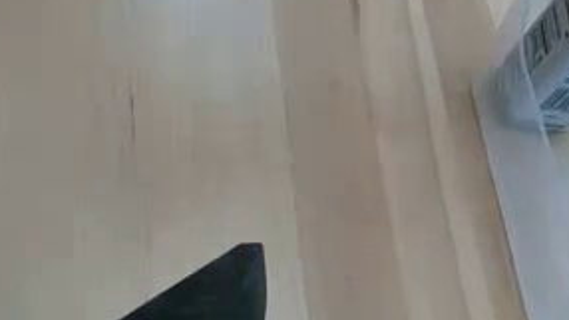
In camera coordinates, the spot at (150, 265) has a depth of 28.5 cm.
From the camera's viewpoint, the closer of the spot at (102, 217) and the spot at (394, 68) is the spot at (102, 217).
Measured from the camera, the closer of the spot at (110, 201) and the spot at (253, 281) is the spot at (253, 281).
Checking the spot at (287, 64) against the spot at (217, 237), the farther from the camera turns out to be the spot at (287, 64).
